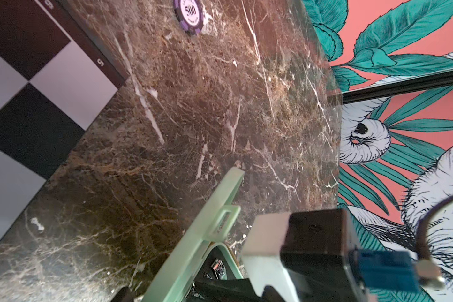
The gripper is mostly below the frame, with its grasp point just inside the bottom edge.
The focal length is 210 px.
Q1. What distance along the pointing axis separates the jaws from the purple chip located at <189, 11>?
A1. 0.198 meters.

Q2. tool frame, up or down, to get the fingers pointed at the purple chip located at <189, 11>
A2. Up.

